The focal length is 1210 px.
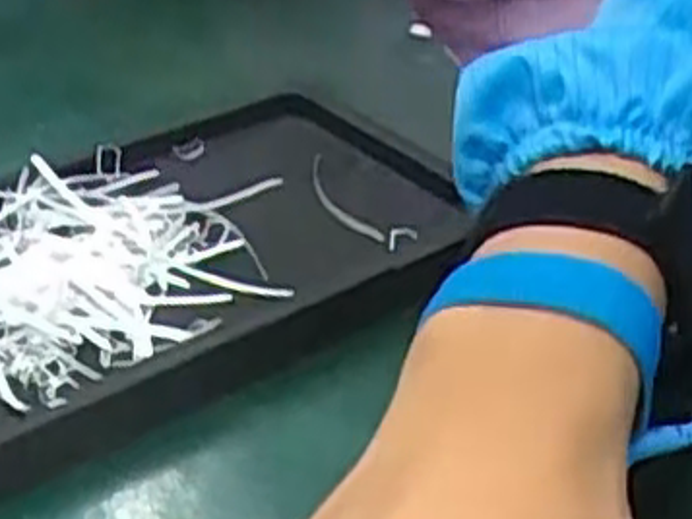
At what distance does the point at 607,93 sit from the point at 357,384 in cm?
13.6

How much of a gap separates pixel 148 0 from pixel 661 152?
603 millimetres

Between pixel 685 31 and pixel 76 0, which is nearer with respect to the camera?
pixel 685 31

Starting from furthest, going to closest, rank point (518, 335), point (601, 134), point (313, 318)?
point (313, 318), point (601, 134), point (518, 335)

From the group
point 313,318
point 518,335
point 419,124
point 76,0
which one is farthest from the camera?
point 76,0

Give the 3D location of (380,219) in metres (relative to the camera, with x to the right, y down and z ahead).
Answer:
(0.014, -0.016, 0.482)

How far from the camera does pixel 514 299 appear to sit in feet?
0.974

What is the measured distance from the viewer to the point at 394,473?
0.268 meters

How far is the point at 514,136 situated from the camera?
0.354 m

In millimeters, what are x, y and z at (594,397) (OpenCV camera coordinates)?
(57, 32, 279)

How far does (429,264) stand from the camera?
441mm

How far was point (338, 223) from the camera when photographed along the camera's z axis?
0.492 m

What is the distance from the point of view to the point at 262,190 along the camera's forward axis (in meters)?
0.505

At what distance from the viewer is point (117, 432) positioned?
0.388 m

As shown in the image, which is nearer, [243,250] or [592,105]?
[592,105]

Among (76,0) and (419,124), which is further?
(76,0)

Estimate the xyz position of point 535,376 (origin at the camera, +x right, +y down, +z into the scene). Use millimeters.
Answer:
(44, 27, 279)

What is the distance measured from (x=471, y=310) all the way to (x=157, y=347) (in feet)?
0.504

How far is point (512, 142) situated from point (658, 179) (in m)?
0.048

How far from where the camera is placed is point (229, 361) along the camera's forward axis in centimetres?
41.2

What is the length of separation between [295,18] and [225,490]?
501mm

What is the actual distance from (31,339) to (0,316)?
0.044 feet

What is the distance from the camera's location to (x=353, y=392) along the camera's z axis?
1.354ft
